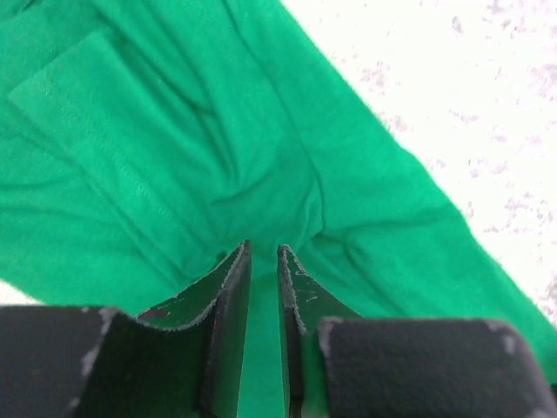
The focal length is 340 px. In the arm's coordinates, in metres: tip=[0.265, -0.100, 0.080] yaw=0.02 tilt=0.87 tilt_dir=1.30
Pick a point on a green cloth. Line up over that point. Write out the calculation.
Green cloth: at (218, 131)
Going straight down, the gripper lands at: (235, 233)
Error right in the picture ≈ -0.012 m
Error up in the picture ≈ 0.060 m
Picture right, in the arm's axes = (cos(yaw), sin(yaw)) = (cos(0.02), sin(0.02)) = (1.000, 0.020)
Picture up, in the arm's axes = (-sin(yaw), cos(yaw)) = (-0.020, 1.000)
Move = error right × picture right + error up × picture up = -0.012 × (1.000, 0.020) + 0.060 × (-0.020, 1.000) = (-0.013, 0.060) m
Target = tip + move = (0.265, -0.100) + (-0.013, 0.060) = (0.252, -0.040) m
Length of the move = √((-0.013)² + 0.060²) = 0.061 m
Lined up to begin with (within 0.02 m)? 0.061 ≥ 0.02, so no
